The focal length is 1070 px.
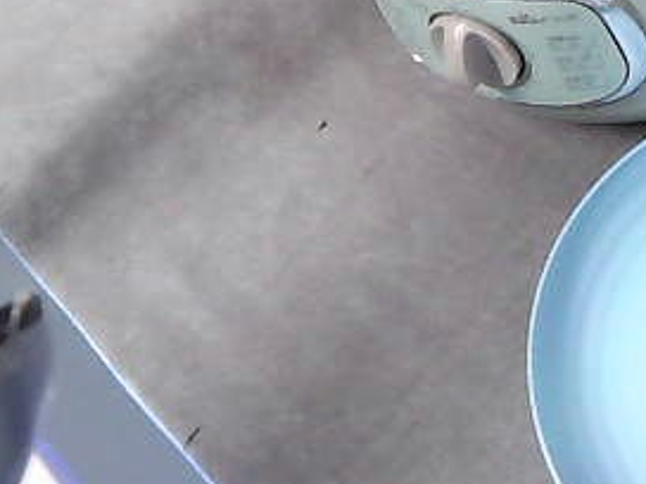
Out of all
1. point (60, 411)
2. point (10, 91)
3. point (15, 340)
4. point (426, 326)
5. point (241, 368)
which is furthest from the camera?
point (10, 91)

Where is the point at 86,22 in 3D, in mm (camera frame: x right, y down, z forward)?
(-145, -135, 665)

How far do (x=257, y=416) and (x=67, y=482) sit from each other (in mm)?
107

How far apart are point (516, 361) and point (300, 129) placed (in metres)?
0.18

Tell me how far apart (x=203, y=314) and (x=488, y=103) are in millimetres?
166

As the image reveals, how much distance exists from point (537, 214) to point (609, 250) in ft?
0.14

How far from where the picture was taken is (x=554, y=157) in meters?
0.46

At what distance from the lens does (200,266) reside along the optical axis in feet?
1.73

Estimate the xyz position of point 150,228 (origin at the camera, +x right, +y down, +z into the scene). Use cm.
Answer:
(-8.7, -0.7, 55.6)

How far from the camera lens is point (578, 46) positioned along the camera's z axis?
1.234 ft

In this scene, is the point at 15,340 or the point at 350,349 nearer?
the point at 15,340

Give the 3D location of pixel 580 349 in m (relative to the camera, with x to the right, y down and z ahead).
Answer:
(0.098, 0.041, 0.406)

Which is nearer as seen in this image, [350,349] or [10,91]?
[350,349]

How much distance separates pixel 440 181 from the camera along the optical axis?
48.4 centimetres

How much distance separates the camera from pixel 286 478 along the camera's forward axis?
45.4 cm

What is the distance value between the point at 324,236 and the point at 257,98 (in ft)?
0.33

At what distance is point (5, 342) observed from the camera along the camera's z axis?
120 mm

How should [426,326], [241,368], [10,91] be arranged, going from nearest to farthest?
[426,326]
[241,368]
[10,91]

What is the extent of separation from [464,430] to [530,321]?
0.05 metres

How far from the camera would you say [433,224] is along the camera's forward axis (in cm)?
47.6

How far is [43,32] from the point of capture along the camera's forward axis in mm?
680

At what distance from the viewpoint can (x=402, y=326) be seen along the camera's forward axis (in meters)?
0.46
